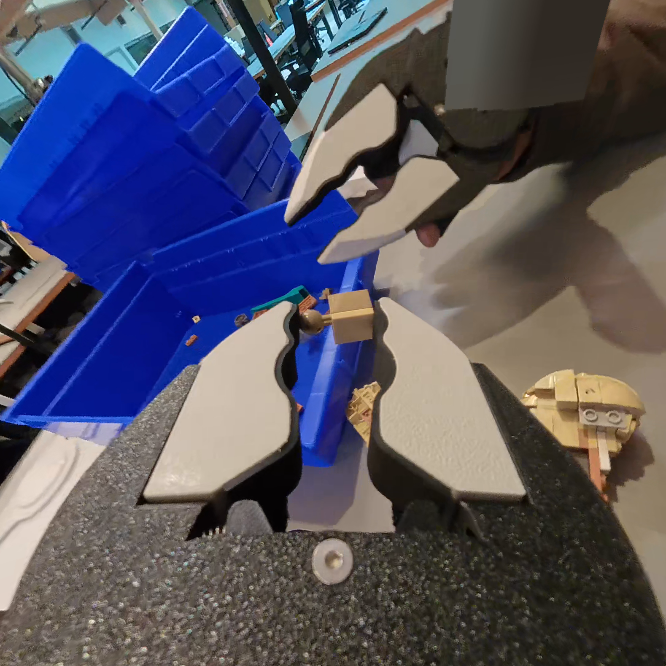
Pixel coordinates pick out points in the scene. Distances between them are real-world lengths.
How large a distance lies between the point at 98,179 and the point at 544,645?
1.505 ft

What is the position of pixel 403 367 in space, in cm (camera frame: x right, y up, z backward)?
(1.9, -0.9, -9.2)

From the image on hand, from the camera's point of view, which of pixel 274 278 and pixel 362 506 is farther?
pixel 274 278

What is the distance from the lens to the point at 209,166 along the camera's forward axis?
0.337 m

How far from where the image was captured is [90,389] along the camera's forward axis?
351mm

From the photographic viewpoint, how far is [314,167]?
19.7cm

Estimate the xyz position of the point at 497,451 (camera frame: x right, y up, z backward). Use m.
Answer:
(0.034, -0.024, -0.070)

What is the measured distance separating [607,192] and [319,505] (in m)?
0.326

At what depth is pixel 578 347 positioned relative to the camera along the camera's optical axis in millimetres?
208

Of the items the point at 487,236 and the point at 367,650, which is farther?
the point at 487,236

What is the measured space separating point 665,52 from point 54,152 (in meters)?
0.517

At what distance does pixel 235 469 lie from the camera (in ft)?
0.220

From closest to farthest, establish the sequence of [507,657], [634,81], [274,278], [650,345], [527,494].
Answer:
[507,657], [527,494], [650,345], [634,81], [274,278]

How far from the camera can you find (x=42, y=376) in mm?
322

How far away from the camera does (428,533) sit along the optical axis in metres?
0.056

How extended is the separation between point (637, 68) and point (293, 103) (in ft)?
4.512

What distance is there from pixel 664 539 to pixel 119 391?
0.440 m

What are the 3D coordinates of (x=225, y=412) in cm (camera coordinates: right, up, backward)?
(-2.5, -1.8, -7.9)

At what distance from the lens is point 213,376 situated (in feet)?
0.297

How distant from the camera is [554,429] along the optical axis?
16.1 cm

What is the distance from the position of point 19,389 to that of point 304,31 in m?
3.984

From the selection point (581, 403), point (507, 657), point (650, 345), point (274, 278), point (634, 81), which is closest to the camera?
point (507, 657)
